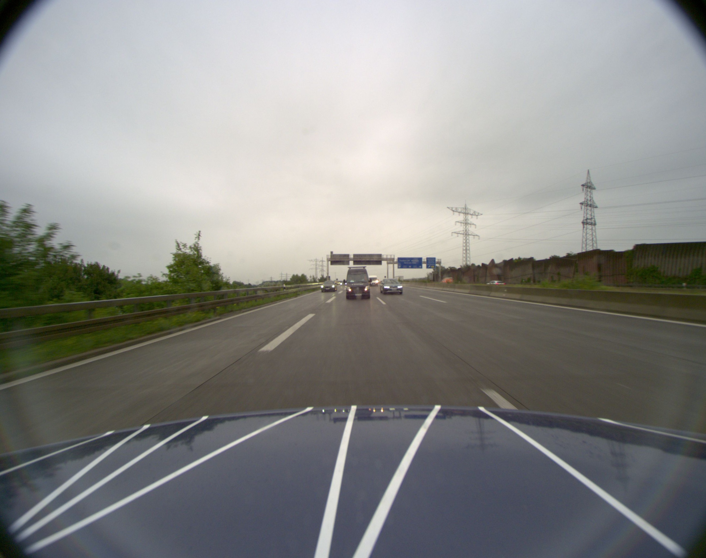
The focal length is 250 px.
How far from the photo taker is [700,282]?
74.2 ft

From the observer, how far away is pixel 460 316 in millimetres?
10634

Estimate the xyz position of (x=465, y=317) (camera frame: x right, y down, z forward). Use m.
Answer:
(4.62, 1.47, 10.28)

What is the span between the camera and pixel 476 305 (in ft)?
46.3

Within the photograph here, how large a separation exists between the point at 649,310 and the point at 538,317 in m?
3.27

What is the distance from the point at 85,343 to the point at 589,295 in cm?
1768

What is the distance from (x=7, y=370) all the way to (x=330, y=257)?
73342 mm

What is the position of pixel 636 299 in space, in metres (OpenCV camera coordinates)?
(10.43, 0.67, 9.16)

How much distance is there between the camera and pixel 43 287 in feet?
30.3

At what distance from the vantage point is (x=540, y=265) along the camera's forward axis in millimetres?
43071

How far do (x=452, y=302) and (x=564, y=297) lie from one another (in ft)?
18.2

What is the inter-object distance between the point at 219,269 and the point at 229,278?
1314mm

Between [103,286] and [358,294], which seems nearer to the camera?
[358,294]

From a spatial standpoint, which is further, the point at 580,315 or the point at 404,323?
the point at 580,315

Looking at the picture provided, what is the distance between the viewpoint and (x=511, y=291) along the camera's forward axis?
1667cm

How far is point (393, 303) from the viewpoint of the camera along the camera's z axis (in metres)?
16.1

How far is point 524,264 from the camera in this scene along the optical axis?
46.6 m

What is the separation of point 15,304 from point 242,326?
7.47m

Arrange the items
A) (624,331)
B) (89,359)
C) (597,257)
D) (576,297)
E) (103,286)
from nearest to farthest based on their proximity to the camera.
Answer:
(89,359) < (624,331) < (576,297) < (597,257) < (103,286)

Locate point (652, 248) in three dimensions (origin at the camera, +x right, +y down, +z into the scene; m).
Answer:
(31.75, -3.54, 26.37)

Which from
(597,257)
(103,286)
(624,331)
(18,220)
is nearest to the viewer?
(624,331)

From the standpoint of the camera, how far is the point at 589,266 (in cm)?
3369

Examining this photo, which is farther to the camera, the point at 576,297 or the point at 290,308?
the point at 290,308
